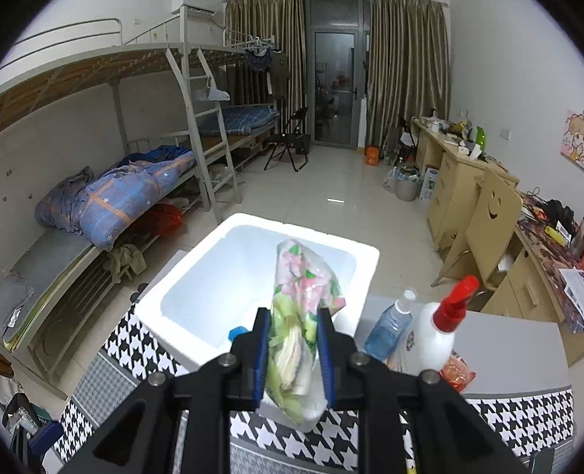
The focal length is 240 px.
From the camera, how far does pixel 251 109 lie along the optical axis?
9.994 ft

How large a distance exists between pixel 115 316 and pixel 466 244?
7.101 feet

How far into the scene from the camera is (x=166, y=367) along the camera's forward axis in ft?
0.890

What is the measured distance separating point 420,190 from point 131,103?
3117mm

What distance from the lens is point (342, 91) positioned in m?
3.033

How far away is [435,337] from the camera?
166 millimetres

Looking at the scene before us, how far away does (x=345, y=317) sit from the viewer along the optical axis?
16.6 centimetres

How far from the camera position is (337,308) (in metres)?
0.139

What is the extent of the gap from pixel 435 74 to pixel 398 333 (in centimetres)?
364.4

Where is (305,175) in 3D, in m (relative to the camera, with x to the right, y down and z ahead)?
(0.149, -0.701, 2.649)

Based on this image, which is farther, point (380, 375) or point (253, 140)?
point (253, 140)

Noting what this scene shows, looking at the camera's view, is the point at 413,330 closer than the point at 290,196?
Yes

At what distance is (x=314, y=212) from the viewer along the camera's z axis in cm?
202.5

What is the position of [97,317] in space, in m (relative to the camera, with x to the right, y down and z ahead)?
(-1.288, 0.503, 1.105)

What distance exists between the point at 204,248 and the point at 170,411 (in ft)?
0.642

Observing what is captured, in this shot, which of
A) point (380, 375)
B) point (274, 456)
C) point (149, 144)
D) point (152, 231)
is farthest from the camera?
point (149, 144)

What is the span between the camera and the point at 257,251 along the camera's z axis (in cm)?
28.5

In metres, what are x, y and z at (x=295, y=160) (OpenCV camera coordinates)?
(0.041, -1.032, 3.075)

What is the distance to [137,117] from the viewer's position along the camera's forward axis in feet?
6.244

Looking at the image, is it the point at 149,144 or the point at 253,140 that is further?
the point at 253,140

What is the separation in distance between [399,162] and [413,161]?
0.589ft

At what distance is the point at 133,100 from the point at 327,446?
2.883m

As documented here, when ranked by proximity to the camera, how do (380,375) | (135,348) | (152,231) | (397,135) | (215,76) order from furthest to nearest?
(215,76)
(397,135)
(152,231)
(135,348)
(380,375)
